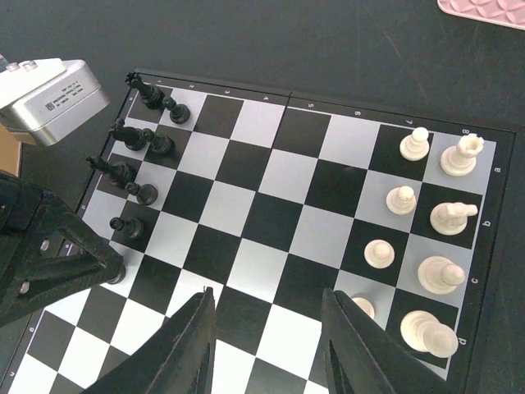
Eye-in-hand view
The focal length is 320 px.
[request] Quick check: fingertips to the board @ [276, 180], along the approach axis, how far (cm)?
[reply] around 12.3cm
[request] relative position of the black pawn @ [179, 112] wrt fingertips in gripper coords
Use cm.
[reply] 6.4cm left; 2.5cm up; 16.6cm forward
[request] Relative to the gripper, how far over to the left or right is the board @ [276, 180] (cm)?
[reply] 0.6cm right
